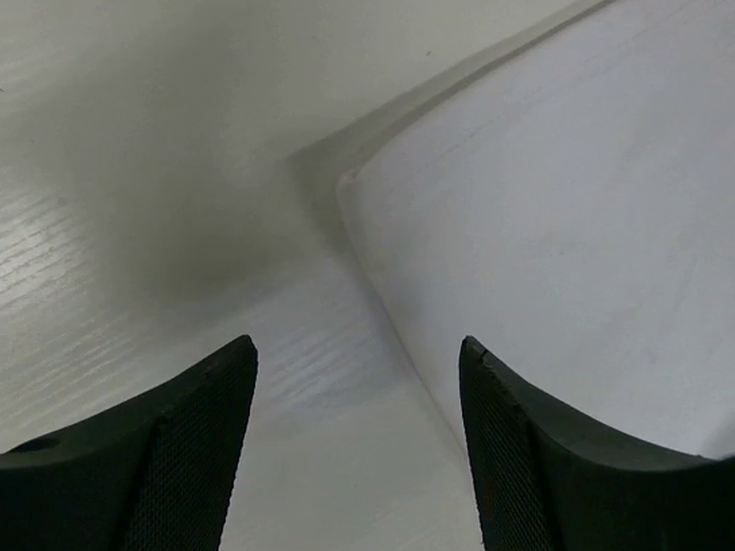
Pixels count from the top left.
Input: What's the depth of the spot at pixel (135, 100) in this frame (millimetres)?
Output: About 145 mm.
Input: What's the depth of the spot at pixel (200, 146) in this frame (millimetres)?
Output: About 154 mm.
Input: What's the depth of the spot at pixel (428, 265) in this frame (millimetres)?
Output: About 191 mm.
